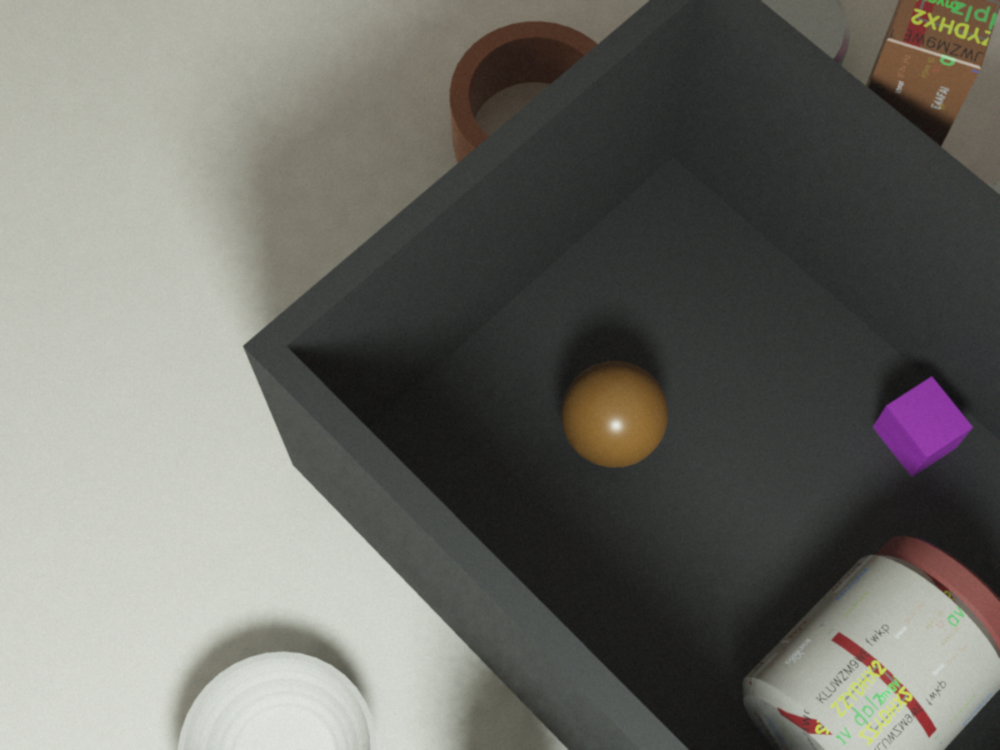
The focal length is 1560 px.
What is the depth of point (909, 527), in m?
0.836
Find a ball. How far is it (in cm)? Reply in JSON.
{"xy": [614, 414], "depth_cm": 80.3}
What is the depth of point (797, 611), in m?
0.820
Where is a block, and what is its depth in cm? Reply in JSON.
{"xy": [922, 426], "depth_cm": 82.1}
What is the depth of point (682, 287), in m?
0.889
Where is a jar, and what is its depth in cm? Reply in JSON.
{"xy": [883, 657], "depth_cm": 72.1}
